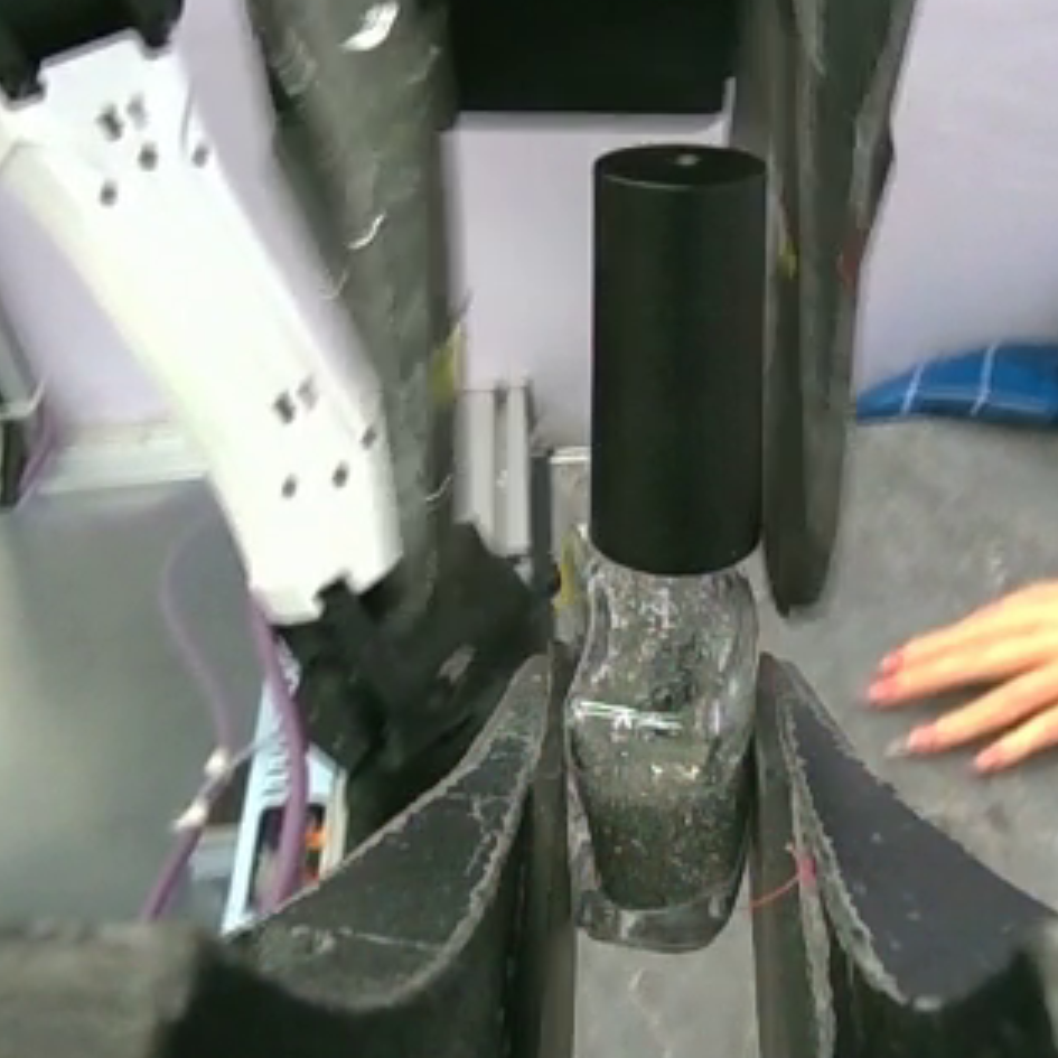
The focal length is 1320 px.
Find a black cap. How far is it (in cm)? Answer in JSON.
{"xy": [676, 209], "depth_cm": 10.3}
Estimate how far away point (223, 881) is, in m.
0.551
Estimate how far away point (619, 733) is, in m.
0.117
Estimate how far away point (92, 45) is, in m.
0.415
